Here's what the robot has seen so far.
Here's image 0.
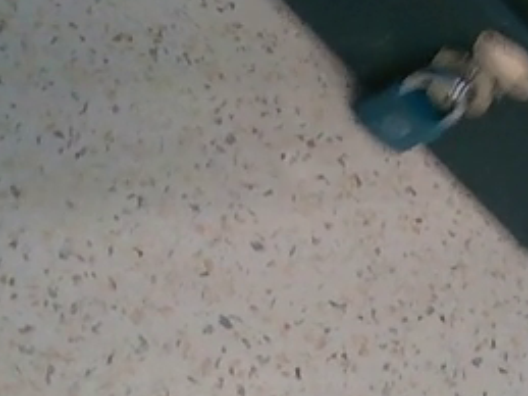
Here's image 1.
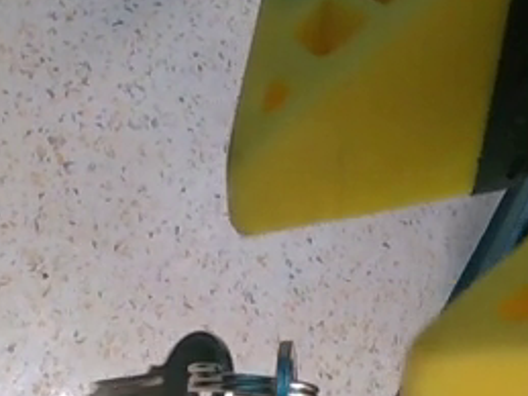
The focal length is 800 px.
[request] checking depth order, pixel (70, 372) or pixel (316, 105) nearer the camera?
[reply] pixel (316, 105)
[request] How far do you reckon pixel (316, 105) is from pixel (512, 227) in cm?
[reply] 41.7 cm
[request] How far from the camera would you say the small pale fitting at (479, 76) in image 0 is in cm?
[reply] 22.9 cm
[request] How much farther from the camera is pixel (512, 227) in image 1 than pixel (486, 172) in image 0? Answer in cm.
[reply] 22.9 cm
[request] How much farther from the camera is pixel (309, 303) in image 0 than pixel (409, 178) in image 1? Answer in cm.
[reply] 11.7 cm
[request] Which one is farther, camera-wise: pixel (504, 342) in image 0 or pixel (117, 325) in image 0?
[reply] pixel (504, 342) in image 0
